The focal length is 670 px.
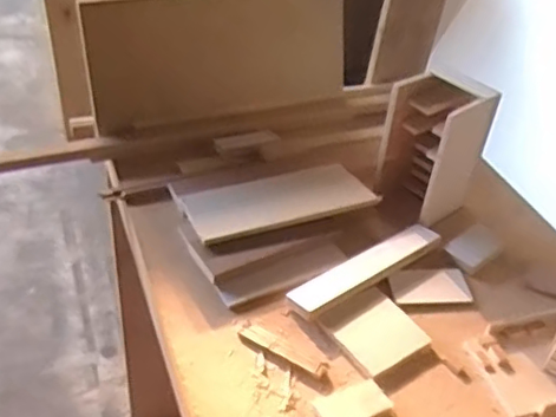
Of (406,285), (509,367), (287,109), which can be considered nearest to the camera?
(509,367)

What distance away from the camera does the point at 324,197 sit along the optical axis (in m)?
0.861

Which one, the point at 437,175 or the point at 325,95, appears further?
the point at 325,95

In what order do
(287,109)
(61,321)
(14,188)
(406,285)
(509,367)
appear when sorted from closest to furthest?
(509,367), (406,285), (287,109), (61,321), (14,188)

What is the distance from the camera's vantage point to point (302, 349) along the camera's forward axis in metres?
0.710

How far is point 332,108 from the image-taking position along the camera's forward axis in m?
1.014

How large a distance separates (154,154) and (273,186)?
183 millimetres

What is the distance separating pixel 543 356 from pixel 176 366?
385 mm

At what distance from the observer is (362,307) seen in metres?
0.750

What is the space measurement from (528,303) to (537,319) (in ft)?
0.091

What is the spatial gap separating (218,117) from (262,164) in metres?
0.109

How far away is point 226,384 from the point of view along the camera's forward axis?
2.204 feet

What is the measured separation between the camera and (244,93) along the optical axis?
3.179ft

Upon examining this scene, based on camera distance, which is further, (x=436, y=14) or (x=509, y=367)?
(x=436, y=14)

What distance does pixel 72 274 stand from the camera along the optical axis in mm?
1871

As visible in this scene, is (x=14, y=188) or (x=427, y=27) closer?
(x=427, y=27)

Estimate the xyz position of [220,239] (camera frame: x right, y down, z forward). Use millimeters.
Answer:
(-68, 36, 788)

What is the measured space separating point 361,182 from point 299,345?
281mm

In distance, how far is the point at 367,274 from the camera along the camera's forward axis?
2.569ft

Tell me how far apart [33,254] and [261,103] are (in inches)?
47.04

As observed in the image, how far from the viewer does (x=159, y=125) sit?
0.941 metres

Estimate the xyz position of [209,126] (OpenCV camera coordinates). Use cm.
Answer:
(-9.8, -11.7, 96.9)

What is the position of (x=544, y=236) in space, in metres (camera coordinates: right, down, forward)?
(0.345, 0.037, 0.875)
